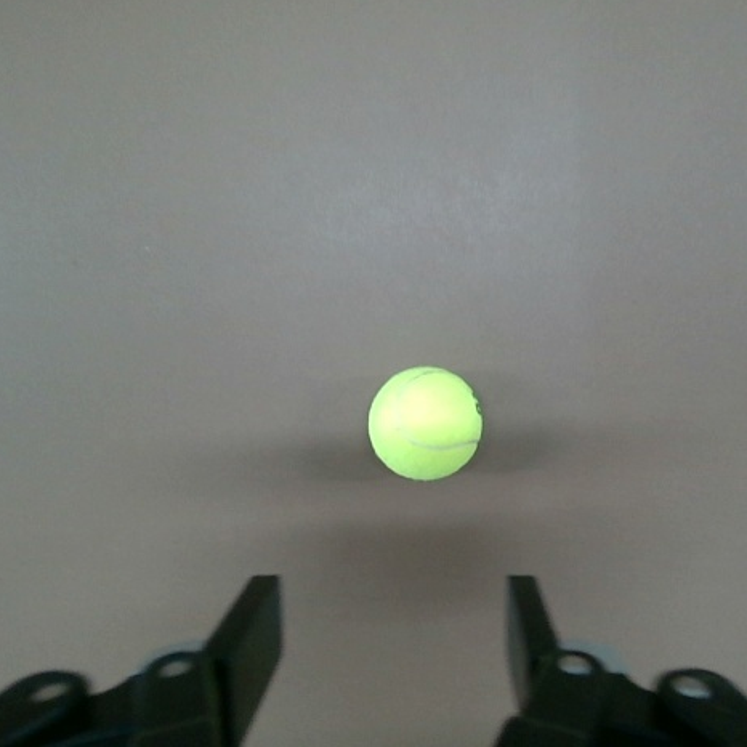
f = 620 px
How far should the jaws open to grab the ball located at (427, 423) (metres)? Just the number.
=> 0.067
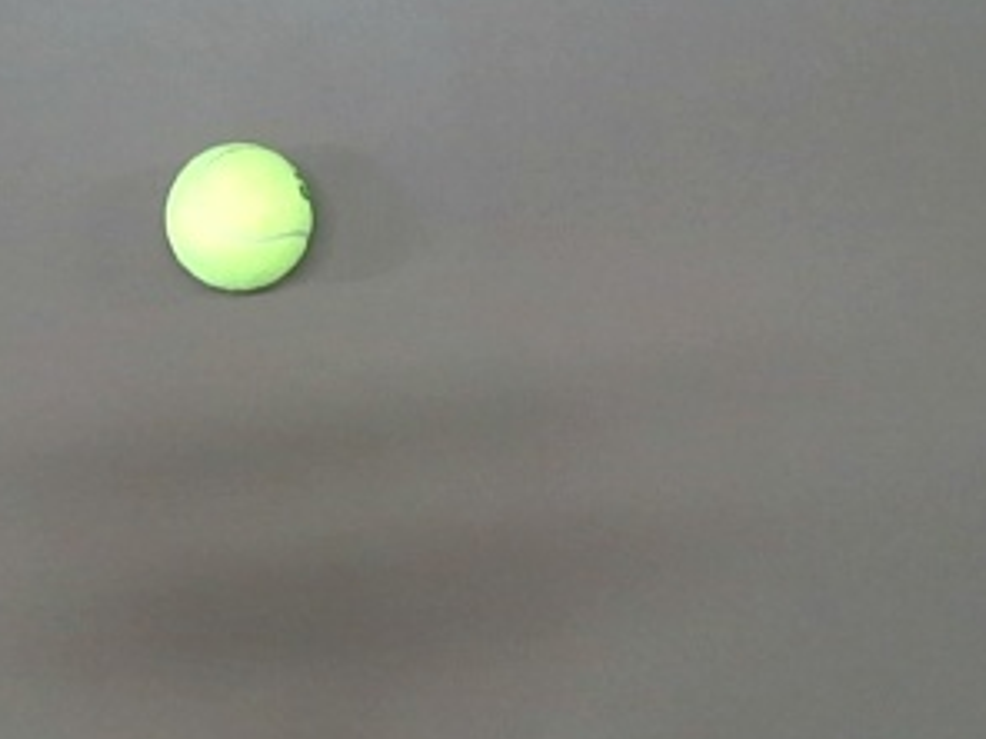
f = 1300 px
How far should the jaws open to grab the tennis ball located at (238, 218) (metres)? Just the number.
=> 0.067
